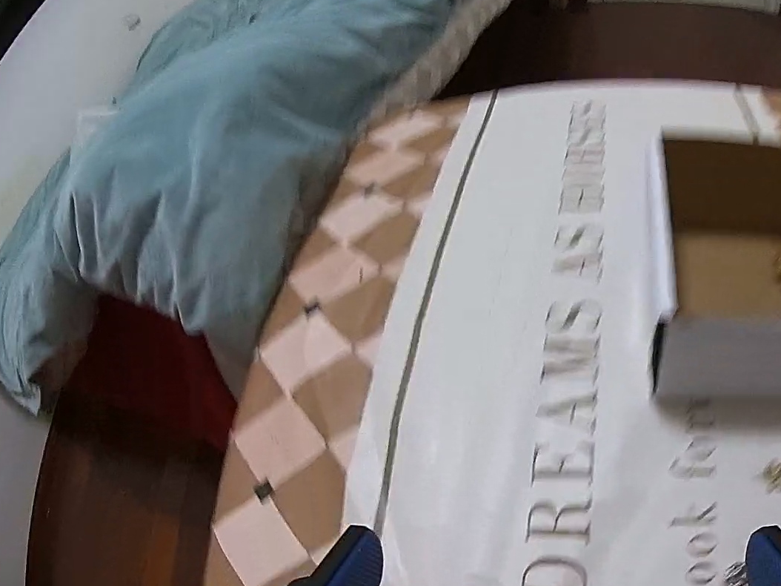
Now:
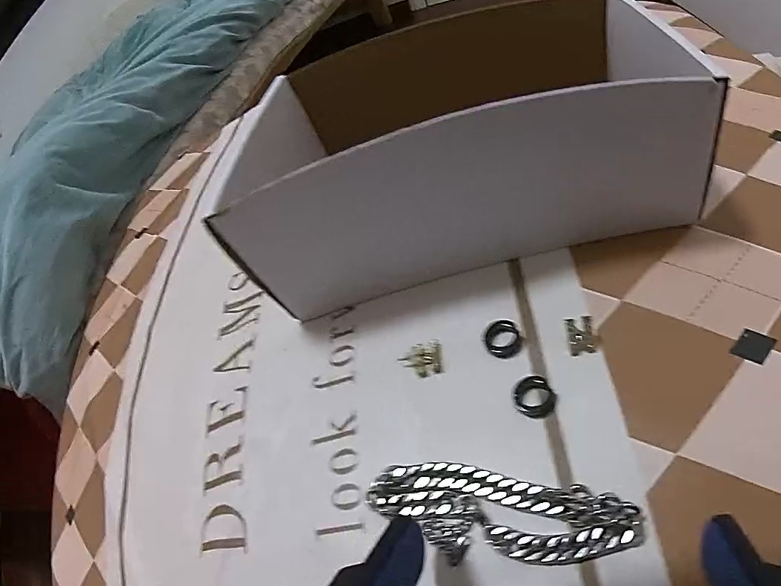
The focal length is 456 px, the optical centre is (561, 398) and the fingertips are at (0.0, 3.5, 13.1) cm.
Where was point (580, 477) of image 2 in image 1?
out of view
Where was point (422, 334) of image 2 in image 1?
[772, 450]
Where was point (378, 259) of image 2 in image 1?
[760, 381]
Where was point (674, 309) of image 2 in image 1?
out of view
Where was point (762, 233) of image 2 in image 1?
out of view
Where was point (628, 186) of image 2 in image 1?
out of view
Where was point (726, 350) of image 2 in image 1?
out of view
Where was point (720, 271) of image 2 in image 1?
out of view
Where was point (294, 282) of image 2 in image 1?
[683, 375]
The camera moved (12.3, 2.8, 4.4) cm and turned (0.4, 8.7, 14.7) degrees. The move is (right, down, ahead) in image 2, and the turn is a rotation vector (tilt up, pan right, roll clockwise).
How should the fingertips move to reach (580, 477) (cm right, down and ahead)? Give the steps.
Same point in image 1: out of view, so can't triangulate
Depth by eye ≈ 13.9 cm
Right of the camera = (x - centre x) × depth / focal length = (580 - 561) × 13.9 / 456 = 0.6 cm
Down from the camera = (y - centre y) × depth / focal length = (477 - 398) × 13.9 / 456 = 2.4 cm
From the fingertips = (right, down, depth) - fingertips = (0.6, 2.4, 13.9) - (0.0, 3.5, 13.1) = (0.6, -1.1, 0.8) cm
Would closing now pinch that exact spot? maybe
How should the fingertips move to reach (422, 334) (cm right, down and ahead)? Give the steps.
Same point in image 1: (772, 450)
Lens distortion: too large to triangulate
Depth by eye ≈ 16.5 cm
Right of the camera ≈ -5.2 cm
Down from the camera ≈ -2.4 cm
From the fingertips = (right, down, depth) - fingertips = (-5.2, -2.4, 16.5) - (0.0, 3.5, 13.1) = (-5.2, -5.9, 3.4) cm
Would closing now pinch that exact spot? no
